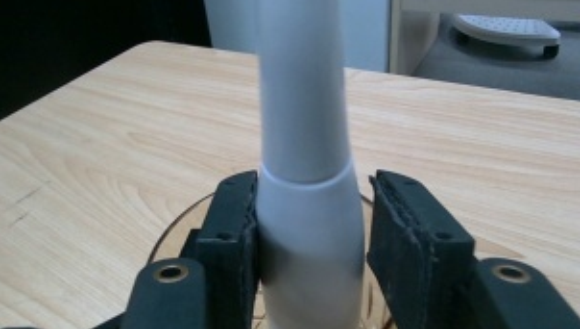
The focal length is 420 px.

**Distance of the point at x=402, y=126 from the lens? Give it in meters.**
0.345

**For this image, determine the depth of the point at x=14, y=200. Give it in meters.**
0.322

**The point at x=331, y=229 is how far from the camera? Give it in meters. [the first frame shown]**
0.085

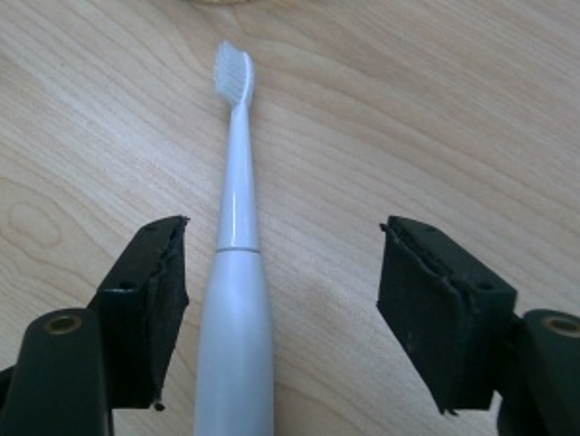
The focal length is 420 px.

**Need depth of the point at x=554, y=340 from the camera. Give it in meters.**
0.067

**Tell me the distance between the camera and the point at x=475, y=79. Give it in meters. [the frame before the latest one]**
1.504

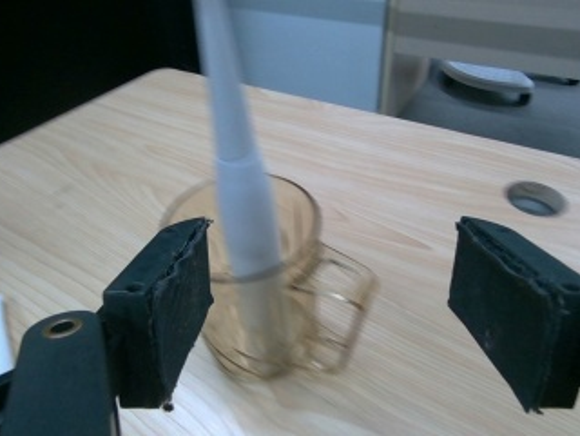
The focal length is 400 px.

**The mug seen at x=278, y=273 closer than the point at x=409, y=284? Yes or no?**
yes

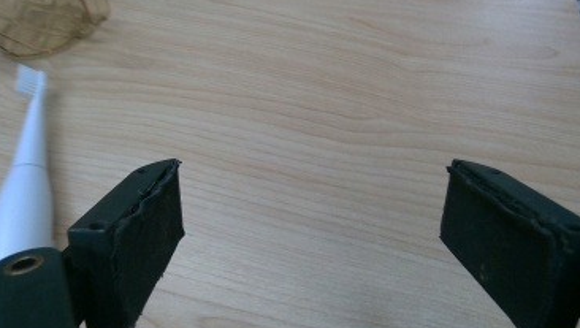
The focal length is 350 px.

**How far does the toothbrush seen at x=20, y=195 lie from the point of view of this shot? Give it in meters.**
0.156

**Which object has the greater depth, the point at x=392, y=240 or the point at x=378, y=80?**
point at x=378, y=80

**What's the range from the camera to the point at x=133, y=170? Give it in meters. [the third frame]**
0.416

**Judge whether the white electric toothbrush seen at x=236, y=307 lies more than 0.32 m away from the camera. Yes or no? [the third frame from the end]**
no

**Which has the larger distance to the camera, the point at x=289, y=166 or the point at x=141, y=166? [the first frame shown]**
point at x=141, y=166

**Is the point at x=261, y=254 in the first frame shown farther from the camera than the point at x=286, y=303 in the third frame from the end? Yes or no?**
no

